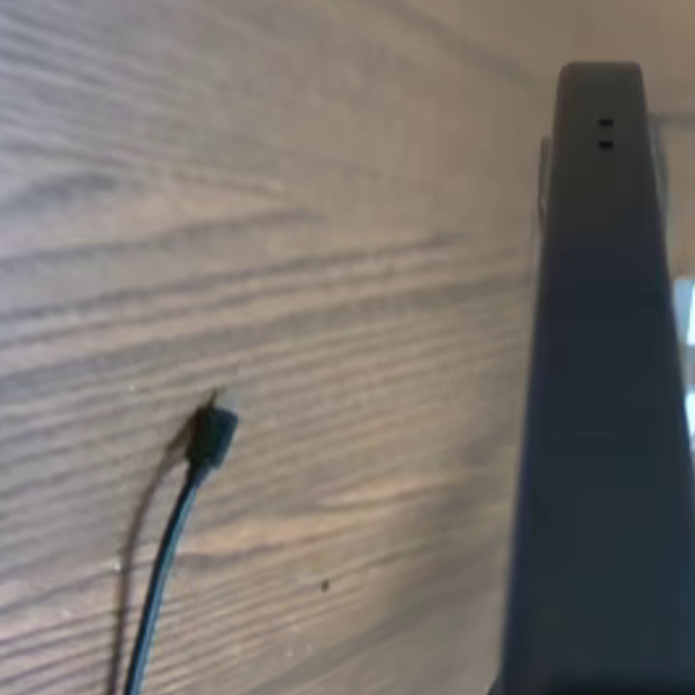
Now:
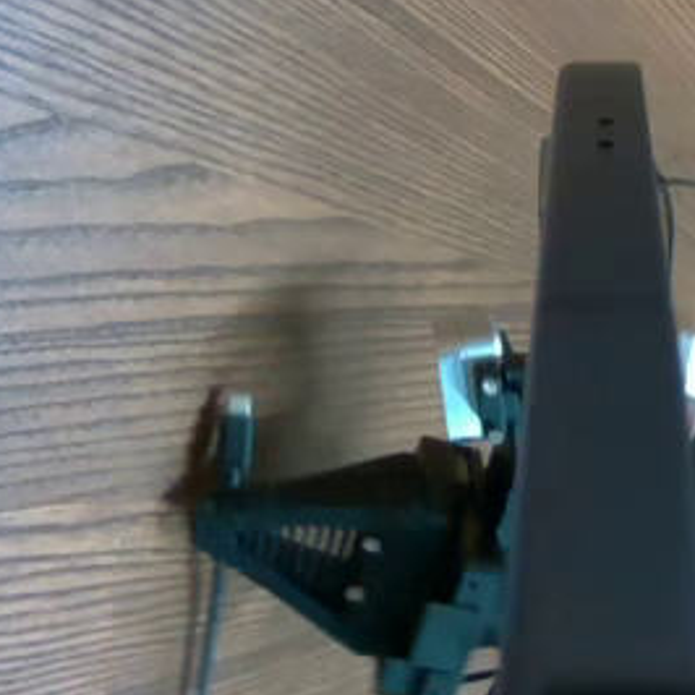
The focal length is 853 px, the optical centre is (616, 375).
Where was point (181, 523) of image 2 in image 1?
[144, 577]
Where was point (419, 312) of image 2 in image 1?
[391, 301]
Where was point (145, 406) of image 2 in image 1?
[76, 459]
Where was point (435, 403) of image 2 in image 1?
[421, 397]
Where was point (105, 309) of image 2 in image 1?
[8, 359]
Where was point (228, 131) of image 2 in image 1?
[132, 129]
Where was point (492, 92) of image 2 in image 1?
[448, 44]
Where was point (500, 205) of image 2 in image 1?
[471, 170]
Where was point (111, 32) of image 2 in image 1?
out of view
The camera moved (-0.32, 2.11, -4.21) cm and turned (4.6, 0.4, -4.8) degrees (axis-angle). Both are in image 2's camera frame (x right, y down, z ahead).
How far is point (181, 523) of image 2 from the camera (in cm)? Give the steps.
In image 1: (144, 577)
Lens distortion: small
Corrected for the turn = (144, 577) rotated by (-4.6, -0.4, 4.8) degrees = (108, 610)
Parallax in y = 610 − 523 = 87 px
Pixels from centre = 610 − 375 = 235 px
Depth = (focal length × move down − pixels from centre × move ahead) / parallax = (853 × 2.11 − 235 × (-4.21)) / 87 = (1799.83 − (-989.35)) / 87 = 2789.18 / 87 = 32.1 cm
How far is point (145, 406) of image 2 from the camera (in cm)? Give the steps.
In image 1: (76, 459)
Lens distortion: small
Corrected for the turn = (76, 459) rotated by (-4.6, -0.4, 4.8) degrees = (55, 483)
Parallax in x = 55 − 145 = -90 px
Pixels from centre = 55 − 616 = -561 px
Depth = (focal length × move right − pixels from centre × move ahead) / parallax = (853 × (-0.32) − (-561) × (-4.21)) / (-90) = (-272.96 − 2361.81) / (-90) = -2634.77 / (-90) = 29.3 cm
